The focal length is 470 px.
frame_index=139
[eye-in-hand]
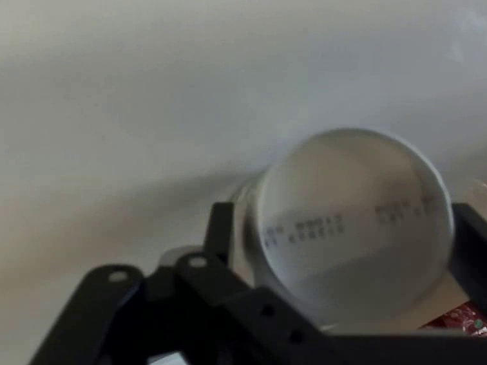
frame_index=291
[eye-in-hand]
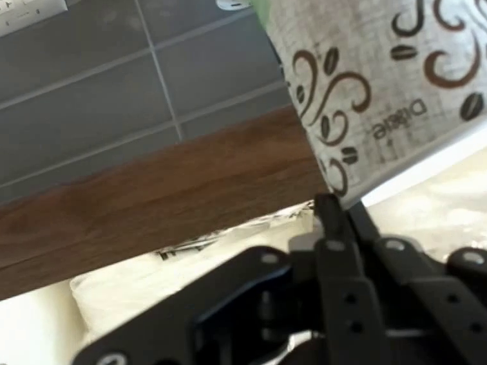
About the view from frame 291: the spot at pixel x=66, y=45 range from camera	63 cm
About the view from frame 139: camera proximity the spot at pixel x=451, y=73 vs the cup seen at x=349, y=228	The cup seen at x=349, y=228
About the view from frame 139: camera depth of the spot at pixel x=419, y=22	25 cm
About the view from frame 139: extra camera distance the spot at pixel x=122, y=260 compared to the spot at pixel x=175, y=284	14 cm
